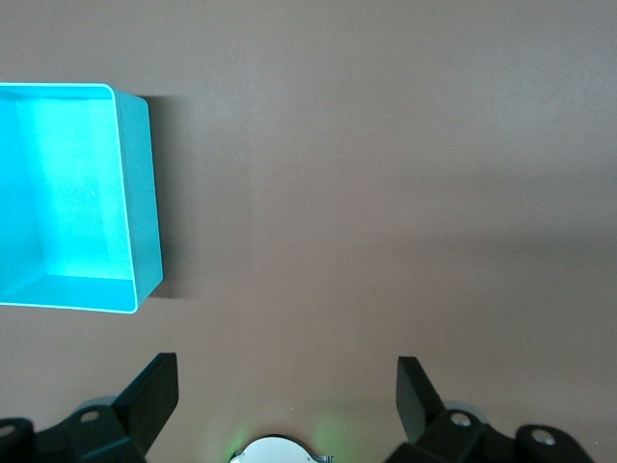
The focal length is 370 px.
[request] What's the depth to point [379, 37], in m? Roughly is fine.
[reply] 0.51 m
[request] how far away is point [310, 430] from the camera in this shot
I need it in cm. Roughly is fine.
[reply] 70 cm
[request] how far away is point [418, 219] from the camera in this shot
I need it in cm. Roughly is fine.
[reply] 58 cm
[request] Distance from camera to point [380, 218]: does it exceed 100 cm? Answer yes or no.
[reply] no
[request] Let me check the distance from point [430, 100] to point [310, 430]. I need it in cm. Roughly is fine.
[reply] 61 cm
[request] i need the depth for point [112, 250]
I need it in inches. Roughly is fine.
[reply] 25 in
